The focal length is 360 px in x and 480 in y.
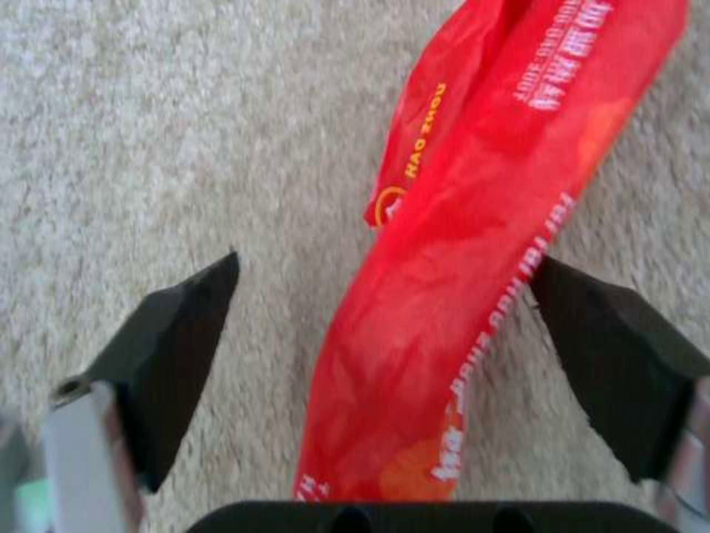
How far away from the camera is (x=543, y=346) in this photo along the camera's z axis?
0.138m

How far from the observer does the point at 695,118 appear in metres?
0.141

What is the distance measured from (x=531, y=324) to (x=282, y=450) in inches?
4.26

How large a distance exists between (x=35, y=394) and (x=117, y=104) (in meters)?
0.121

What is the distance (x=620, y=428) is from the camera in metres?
0.086

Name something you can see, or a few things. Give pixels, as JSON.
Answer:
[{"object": "long red wrapper", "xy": [474, 251]}]

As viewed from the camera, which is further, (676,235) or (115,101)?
(115,101)

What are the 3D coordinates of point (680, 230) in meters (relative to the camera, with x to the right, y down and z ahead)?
(0.125, -0.011, 0.135)

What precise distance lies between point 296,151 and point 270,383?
0.082 meters

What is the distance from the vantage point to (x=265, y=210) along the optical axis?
171 mm

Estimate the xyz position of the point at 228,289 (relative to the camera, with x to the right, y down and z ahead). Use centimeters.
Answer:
(-4.1, 0.5, 11.7)

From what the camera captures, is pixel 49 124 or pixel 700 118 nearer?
pixel 700 118

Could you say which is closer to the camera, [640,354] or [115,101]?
[640,354]

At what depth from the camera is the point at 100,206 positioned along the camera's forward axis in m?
0.190

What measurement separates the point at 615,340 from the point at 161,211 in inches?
7.55

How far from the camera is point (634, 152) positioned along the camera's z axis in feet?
0.470

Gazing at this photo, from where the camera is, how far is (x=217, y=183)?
17.9 centimetres

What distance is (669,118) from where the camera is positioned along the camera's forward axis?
14.3 centimetres
